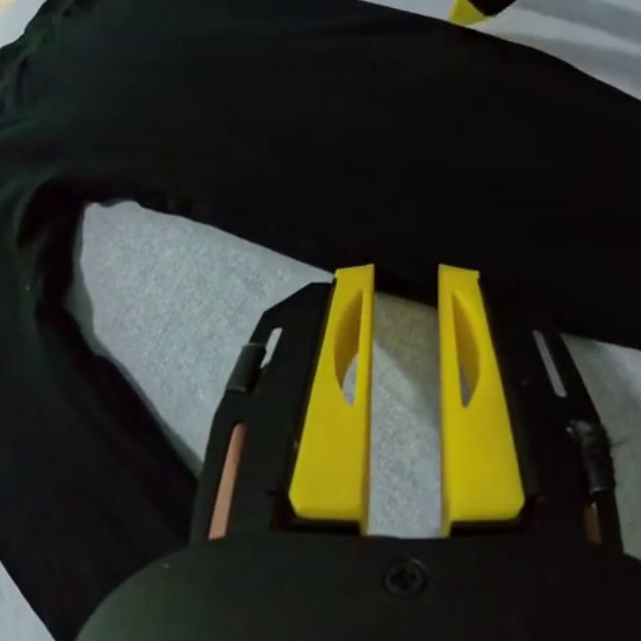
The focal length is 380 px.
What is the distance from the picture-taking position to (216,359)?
0.784 ft

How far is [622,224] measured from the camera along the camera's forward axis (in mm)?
191

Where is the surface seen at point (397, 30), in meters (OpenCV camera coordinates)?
(0.050, -0.225, 0.241)

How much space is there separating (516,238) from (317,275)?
124mm

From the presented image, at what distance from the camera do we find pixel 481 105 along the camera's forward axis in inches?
8.62

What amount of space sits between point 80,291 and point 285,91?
0.212 meters

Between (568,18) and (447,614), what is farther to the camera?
(568,18)

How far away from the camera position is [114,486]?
228 millimetres

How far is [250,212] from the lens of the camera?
0.235m

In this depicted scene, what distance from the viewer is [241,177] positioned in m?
0.240

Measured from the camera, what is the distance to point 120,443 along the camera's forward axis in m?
0.231

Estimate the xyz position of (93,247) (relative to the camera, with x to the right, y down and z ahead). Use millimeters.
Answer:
(-181, -51, 276)

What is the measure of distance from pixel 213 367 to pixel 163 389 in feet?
0.131

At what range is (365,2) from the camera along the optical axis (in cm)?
25.5

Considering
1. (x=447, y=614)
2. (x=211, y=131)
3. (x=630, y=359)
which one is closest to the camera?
(x=447, y=614)

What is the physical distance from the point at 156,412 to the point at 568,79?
37.8 centimetres

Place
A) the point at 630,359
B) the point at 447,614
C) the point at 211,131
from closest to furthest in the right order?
the point at 447,614 → the point at 630,359 → the point at 211,131

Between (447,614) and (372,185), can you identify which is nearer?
(447,614)

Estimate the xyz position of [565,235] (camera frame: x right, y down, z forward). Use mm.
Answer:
(150, -51, 199)

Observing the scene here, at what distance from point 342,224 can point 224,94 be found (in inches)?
5.68

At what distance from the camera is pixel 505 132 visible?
0.700ft

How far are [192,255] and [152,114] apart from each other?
0.415ft
